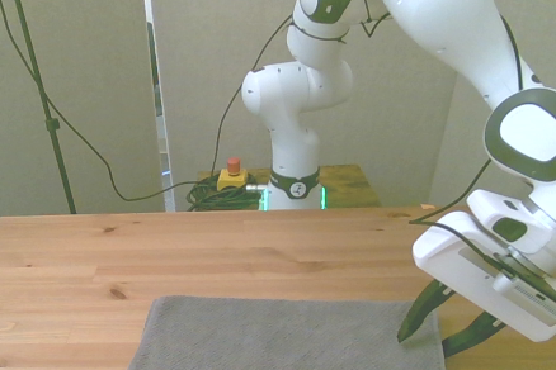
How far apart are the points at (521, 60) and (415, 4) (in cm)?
15.6
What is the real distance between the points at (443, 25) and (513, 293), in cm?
33.8
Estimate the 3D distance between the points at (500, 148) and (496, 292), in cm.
16.0
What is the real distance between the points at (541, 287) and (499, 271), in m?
0.049
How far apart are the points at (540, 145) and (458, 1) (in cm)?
21.9
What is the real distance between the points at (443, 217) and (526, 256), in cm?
9.1
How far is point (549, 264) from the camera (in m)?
0.509
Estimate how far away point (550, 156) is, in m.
0.496
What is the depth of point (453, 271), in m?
0.555
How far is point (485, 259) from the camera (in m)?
0.546
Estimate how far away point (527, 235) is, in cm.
50.6
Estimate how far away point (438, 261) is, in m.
0.552
